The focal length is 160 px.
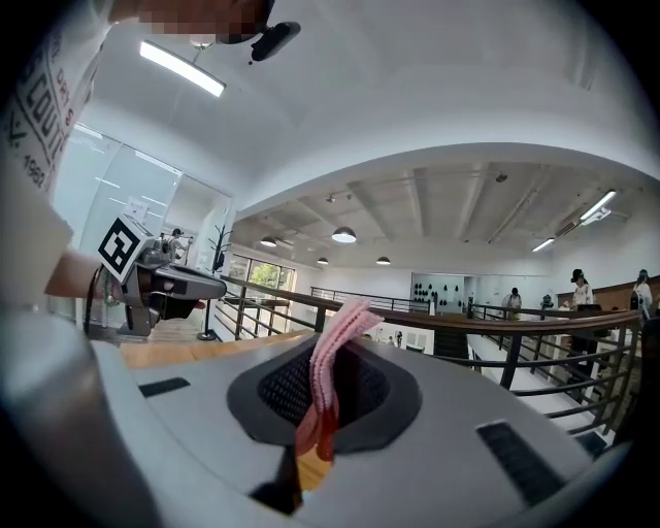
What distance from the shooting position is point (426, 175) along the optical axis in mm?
2675

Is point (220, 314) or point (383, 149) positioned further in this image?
point (220, 314)

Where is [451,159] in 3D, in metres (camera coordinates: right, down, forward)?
(0.885, -0.740, 0.862)

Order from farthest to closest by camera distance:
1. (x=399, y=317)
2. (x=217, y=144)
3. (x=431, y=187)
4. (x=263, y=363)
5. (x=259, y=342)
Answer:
(x=431, y=187)
(x=217, y=144)
(x=399, y=317)
(x=259, y=342)
(x=263, y=363)

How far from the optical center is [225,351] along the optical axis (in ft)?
1.59

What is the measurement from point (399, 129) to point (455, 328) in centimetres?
147.6

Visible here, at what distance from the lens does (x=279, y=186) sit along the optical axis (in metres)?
1.79

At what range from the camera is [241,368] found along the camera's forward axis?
0.174 feet

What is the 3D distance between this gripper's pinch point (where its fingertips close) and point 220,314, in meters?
2.83

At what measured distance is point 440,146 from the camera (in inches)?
31.60

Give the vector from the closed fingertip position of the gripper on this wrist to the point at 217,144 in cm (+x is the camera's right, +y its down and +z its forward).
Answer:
(-182.7, -190.6, 173.6)

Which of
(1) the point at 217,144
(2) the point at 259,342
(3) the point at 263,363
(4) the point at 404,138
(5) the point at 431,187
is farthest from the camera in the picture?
(5) the point at 431,187

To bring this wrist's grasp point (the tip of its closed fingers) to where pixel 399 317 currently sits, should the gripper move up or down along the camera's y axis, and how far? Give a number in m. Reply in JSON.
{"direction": "down", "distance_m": 0.266}

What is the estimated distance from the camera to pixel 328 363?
7.9cm

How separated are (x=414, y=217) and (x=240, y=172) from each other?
444.0 centimetres

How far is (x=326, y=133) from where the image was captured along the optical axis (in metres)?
1.54

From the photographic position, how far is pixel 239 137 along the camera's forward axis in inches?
82.21

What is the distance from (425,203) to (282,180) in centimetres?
354.3

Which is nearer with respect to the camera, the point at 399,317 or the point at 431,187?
the point at 399,317

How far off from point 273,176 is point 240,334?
220.8 centimetres

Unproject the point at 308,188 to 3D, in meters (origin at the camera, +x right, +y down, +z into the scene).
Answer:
(-0.235, -0.764, 1.574)

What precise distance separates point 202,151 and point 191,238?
241.7 centimetres

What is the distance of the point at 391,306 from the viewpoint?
17.796 feet

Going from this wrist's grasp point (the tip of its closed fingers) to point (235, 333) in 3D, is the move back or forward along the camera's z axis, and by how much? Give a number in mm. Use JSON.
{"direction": "forward", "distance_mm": 1672}

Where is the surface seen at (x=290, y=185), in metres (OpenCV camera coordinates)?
(-0.460, -0.847, 1.645)

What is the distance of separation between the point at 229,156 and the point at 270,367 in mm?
3143

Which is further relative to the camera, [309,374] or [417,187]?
[417,187]
